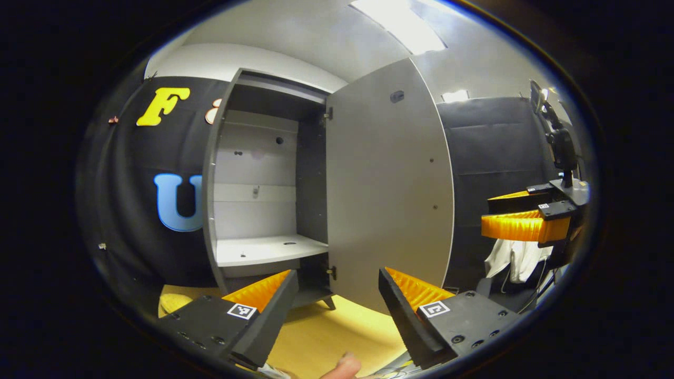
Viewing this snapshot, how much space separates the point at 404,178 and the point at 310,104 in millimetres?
492

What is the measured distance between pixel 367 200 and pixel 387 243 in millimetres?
125

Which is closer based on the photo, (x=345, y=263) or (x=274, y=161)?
(x=345, y=263)

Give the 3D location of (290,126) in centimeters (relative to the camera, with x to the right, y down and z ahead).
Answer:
(-22.8, -37.7, 76.7)

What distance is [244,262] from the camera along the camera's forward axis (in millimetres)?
333

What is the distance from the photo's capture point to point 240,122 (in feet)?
1.972

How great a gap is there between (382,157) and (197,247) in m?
0.870

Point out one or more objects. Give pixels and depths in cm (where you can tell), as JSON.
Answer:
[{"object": "white cloth", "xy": [514, 260]}, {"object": "grey cabinet", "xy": [264, 173], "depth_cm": 67.6}]

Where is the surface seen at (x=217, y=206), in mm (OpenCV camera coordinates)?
(-459, 64, 536)

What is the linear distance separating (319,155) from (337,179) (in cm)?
16.4

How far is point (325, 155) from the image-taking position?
56.3 cm

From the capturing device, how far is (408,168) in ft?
1.043

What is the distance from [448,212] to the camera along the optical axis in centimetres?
25.3

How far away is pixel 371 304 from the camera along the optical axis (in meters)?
0.363

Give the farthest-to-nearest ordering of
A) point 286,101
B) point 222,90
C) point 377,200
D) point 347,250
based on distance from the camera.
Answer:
point 222,90, point 286,101, point 347,250, point 377,200

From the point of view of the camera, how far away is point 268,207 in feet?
2.227

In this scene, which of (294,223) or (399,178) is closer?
(399,178)

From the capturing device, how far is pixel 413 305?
7.6cm
